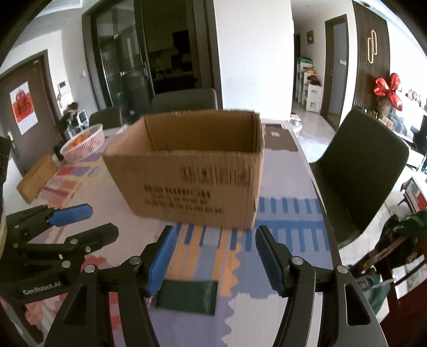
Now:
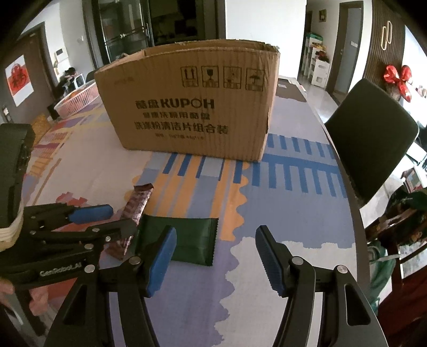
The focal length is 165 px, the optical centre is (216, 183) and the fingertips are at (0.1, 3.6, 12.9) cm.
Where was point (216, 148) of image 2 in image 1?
[214, 221]
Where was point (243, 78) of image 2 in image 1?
[232, 177]
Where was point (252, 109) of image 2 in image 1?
[241, 198]
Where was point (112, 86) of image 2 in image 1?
[120, 170]
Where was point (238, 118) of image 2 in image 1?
[230, 203]
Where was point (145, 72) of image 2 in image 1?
[149, 166]
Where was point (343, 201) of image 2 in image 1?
[325, 254]
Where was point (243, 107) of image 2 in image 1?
[233, 197]
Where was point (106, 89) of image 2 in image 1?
[115, 171]
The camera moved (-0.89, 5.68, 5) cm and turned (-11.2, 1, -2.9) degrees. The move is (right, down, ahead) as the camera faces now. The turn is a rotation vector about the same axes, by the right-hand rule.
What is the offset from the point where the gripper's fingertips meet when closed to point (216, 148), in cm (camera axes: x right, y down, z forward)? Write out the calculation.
In image 1: (214, 221)
Lens distortion: small
Without the rotation = (214, 221) rotated by (11.2, -1, 2.9) degrees = (210, 188)
Shift in y = 188 - 148 = 40 px
Pixels from centre = 188 - 183 = 5 px
Depth = (focal length * move down - pixels from centre * move ahead) / shift = (165 * 5.68 - 5 * 5) / 40 = (937.2 - 25) / 40 = 912.2 / 40 = 22.8 cm
Right of the camera = (x - centre x) * depth / focal length = (216 - 216) * 22.8 / 165 = 0.0 cm
Down from the camera = (y - centre y) * depth / focal length = (148 - 183) * 22.8 / 165 = -4.8 cm
From the fingertips = (right, down, depth) - fingertips = (0.0, -4.8, 22.8) - (0.1, 3.6, 12.9) = (-0.1, -8.4, 9.9) cm
Between the fingers? no
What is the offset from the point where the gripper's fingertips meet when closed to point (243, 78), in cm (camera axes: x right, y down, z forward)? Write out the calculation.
In image 1: (232, 177)
Lens distortion: too large to triangulate
Depth ~ 13.1 cm
Right of the camera ~ 2.6 cm
Down from the camera ~ -9.9 cm
From the fingertips = (right, down, depth) - fingertips = (2.6, -9.9, 13.1) - (0.1, 3.6, 12.9) = (2.5, -13.5, 0.2) cm
Between the fingers? no
